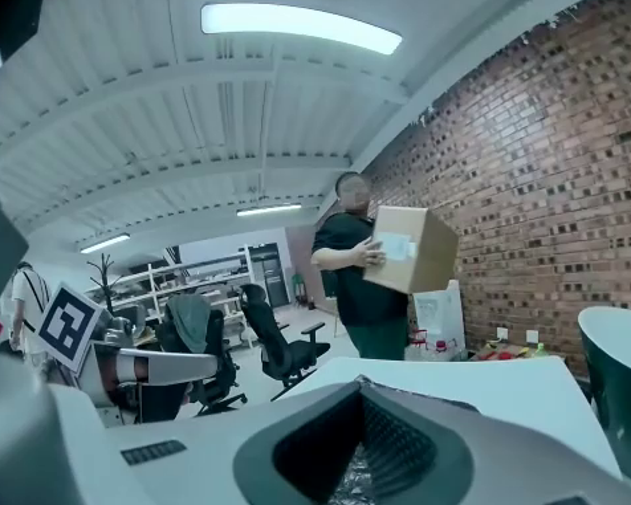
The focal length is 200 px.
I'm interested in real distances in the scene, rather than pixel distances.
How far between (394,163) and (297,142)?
1.339 m

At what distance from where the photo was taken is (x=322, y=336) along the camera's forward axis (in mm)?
3291

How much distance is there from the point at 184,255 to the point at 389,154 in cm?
517.9

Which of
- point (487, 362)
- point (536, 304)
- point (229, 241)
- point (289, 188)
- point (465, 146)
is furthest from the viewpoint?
point (229, 241)

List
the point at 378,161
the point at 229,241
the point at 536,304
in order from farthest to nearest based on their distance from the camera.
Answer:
the point at 229,241 > the point at 378,161 > the point at 536,304

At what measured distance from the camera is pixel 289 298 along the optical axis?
533.3 cm

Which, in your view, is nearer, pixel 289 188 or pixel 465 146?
pixel 465 146

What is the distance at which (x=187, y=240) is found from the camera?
13.915 ft

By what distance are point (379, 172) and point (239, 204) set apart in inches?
121.93

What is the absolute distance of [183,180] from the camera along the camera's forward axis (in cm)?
261.1

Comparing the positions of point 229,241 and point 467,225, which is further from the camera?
point 229,241

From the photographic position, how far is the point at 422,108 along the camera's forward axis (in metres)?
1.553

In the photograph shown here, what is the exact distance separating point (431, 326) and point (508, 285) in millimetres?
688

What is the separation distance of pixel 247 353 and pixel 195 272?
7.171ft

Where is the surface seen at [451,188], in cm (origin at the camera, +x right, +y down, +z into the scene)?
(110.8, -57.6, 142.7)

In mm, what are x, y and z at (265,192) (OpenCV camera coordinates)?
(-992, -1179, 4002)

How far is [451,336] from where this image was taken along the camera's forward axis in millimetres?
1279

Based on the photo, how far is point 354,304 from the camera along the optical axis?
3.301ft

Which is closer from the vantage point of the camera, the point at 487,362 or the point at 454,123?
the point at 487,362

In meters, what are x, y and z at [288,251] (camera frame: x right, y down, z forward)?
(-0.712, -0.040, 5.324)

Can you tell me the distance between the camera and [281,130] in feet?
7.748

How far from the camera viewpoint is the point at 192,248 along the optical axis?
4.861 m

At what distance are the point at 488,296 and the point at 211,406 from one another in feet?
7.898
